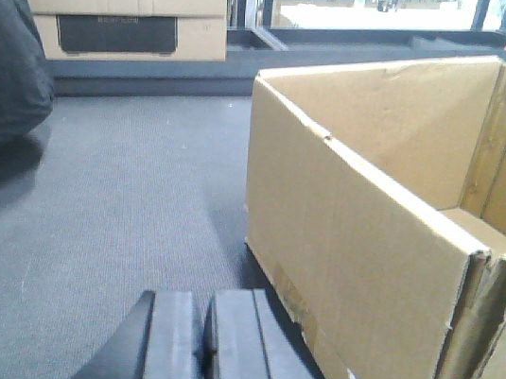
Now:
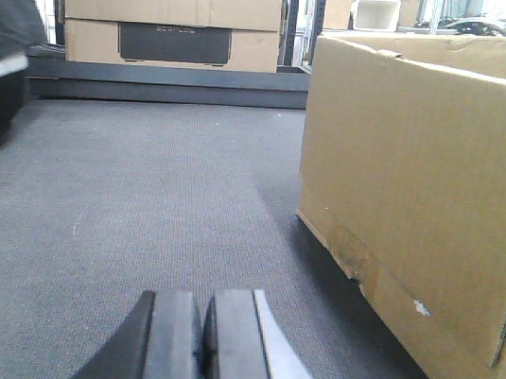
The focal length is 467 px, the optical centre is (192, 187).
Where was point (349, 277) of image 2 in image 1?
[293, 320]
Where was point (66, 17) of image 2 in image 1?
out of view
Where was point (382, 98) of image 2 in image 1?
[313, 173]
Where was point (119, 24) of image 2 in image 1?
[57, 16]
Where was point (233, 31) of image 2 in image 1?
[178, 19]
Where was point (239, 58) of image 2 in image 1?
[187, 45]
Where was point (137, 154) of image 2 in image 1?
[86, 173]
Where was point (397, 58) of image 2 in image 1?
[326, 140]
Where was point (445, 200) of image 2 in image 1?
[369, 296]
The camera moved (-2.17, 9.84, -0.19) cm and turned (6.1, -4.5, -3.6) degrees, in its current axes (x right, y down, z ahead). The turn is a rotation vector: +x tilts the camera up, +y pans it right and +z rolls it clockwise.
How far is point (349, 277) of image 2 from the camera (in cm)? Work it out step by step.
Same point in image 1: (293, 320)
Lens distortion: small
Without the rotation = (293, 320) rotated by (-6.1, 4.5, 3.6) degrees = (326, 387)
Parallax in y = 387 − 277 = 110 px
Pixels from centre = 387 − 187 = 200 px
Depth = (focal length × move down − pixels from centre × move ahead) ÷ parallax = (467 × 9.84 − 200 × (-0.19)) ÷ 110 = (4595.28 − (-38)) ÷ 110 = 4633.28 ÷ 110 = 42.1 cm
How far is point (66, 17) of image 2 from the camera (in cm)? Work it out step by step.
Same point in image 1: out of view, so can't triangulate
Depth by eye ≈ 103.9 cm
